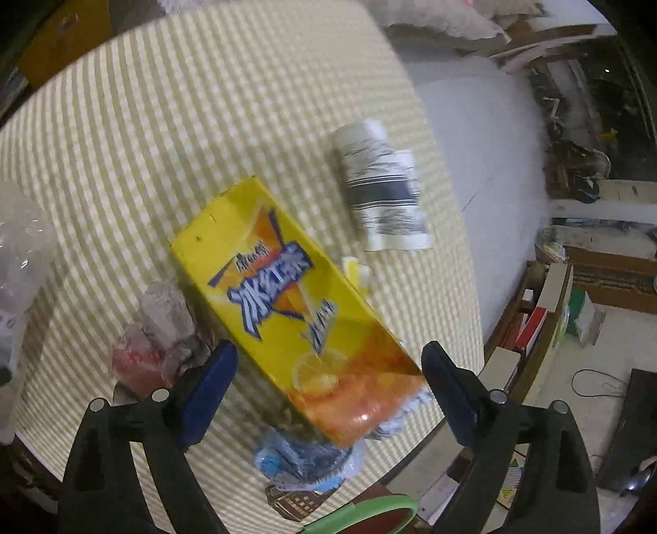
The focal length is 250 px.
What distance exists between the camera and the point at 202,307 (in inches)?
4.41

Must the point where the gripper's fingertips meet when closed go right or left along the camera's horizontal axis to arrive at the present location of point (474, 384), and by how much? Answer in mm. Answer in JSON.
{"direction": "right", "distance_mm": 48}

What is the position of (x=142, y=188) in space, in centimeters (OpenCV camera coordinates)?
(-8.8, -4.2, 9.0)

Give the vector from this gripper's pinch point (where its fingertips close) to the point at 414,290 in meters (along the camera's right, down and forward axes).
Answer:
(0.063, -0.027, 0.053)

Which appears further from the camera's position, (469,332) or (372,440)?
(469,332)

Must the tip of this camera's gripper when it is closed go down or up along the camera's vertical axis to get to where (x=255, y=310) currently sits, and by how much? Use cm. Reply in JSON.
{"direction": "up", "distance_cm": 2.3}

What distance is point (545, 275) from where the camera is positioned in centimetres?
132.4

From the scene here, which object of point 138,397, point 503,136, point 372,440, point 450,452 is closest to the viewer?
point 138,397

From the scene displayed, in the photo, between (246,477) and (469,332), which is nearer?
(246,477)

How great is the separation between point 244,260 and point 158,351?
61 mm

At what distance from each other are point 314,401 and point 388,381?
33 mm

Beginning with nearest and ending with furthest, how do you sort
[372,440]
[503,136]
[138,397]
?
1. [138,397]
2. [372,440]
3. [503,136]

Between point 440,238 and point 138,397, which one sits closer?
point 138,397

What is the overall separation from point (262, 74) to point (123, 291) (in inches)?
5.48

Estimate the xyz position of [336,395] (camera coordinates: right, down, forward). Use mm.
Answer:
(3, 50, 99)

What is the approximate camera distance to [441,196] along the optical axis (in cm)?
19.1

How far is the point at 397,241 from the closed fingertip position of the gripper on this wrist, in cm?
7.1

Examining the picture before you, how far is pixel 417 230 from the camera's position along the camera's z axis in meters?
0.141

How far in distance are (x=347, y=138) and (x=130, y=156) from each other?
12.2 cm

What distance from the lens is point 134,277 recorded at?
9.3 cm

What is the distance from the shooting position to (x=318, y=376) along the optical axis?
99 millimetres

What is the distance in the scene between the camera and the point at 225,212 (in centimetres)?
9.9

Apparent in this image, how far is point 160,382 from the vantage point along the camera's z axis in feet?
0.301

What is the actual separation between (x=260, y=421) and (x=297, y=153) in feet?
0.516

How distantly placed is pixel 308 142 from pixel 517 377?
1.426 m

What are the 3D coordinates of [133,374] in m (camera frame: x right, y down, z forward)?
(-0.092, 0.046, 0.086)

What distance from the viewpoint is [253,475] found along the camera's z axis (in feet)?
0.431
